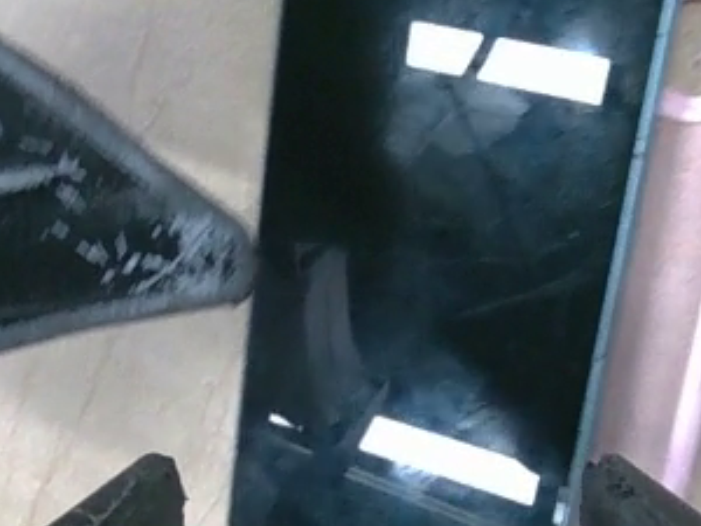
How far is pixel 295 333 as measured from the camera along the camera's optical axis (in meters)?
0.209

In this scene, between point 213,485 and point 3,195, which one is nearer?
point 3,195

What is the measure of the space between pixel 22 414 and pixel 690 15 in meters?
0.194

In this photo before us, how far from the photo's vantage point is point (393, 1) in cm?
18.6

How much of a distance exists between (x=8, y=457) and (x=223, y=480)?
74 mm

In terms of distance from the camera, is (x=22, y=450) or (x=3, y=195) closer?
(x=3, y=195)

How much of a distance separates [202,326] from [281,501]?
0.151ft

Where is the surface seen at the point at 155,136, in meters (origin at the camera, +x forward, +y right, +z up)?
(0.237, -0.044, 0.028)

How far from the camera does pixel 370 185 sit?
7.67 inches

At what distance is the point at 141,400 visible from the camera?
0.250m

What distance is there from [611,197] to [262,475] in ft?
0.319

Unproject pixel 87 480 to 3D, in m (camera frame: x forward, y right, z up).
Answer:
(0.264, -0.069, -0.057)

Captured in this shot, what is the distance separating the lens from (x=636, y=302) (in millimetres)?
185

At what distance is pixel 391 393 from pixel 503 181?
4.8 centimetres

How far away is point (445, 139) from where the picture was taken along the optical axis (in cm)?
18.6

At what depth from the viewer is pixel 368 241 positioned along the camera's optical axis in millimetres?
197

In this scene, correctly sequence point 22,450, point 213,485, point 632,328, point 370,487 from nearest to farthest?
1. point 632,328
2. point 370,487
3. point 213,485
4. point 22,450

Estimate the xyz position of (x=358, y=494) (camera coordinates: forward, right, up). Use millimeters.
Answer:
(207, 2, -48)

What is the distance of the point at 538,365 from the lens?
0.184m

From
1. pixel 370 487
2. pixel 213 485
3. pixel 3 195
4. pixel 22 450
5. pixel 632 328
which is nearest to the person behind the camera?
pixel 3 195

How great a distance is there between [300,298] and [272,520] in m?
0.051

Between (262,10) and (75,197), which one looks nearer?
(75,197)

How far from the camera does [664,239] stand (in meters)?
0.181
